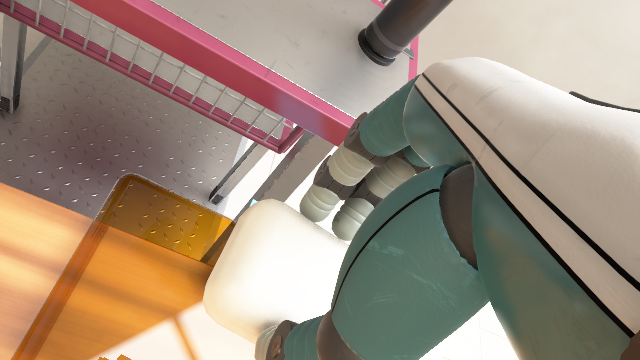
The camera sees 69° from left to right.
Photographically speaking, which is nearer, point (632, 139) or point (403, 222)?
point (632, 139)

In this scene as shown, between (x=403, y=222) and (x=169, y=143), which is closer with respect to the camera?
(x=403, y=222)

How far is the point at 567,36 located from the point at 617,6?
14.1 centimetres

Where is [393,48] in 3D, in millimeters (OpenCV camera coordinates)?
(75, -134, 479)

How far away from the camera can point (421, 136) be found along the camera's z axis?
0.116 m

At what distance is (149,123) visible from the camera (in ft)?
3.741

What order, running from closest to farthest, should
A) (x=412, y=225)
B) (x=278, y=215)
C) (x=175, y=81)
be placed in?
(x=412, y=225) → (x=278, y=215) → (x=175, y=81)

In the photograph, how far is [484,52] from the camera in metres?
1.488

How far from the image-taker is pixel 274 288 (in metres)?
0.171

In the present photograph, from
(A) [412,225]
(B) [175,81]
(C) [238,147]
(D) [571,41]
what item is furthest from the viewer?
(D) [571,41]

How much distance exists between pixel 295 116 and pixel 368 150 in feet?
0.851

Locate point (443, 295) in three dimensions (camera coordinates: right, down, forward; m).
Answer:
(0.024, 0.022, 0.089)

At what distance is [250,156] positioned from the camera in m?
0.963

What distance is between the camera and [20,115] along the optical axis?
38.72 inches

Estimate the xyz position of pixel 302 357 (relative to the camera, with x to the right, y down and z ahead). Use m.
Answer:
(-0.005, 0.047, 0.124)

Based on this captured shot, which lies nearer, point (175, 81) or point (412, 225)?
point (412, 225)

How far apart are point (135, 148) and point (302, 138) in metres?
0.591

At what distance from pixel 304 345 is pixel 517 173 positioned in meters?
0.077

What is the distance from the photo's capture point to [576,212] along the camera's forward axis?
6.3 centimetres

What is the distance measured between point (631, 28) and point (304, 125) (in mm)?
1351

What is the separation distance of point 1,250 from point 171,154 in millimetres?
793

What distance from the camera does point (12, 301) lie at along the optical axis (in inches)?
13.66

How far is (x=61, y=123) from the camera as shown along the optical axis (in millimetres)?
1023
